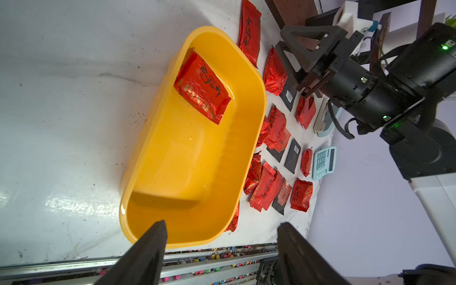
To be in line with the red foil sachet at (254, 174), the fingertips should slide 6 centimetres right.
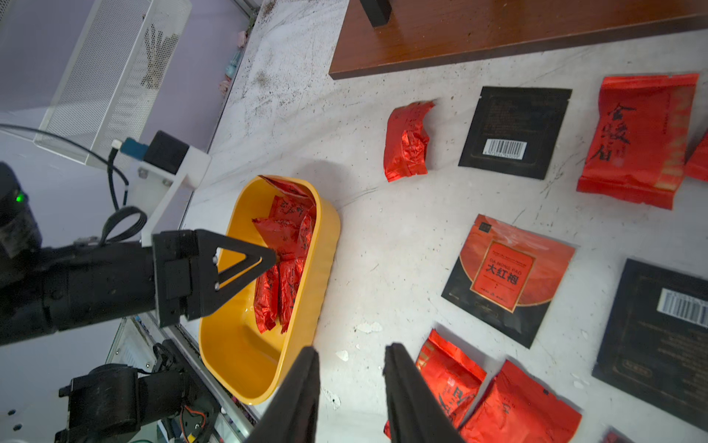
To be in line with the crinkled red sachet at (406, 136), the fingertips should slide 6 centimetres right.
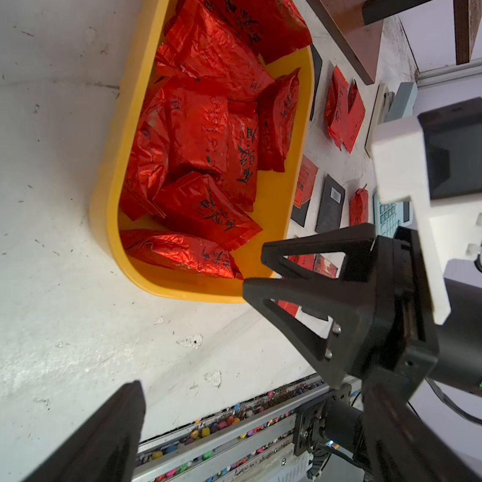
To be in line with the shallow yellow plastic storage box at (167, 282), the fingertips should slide 6 centimetres left.
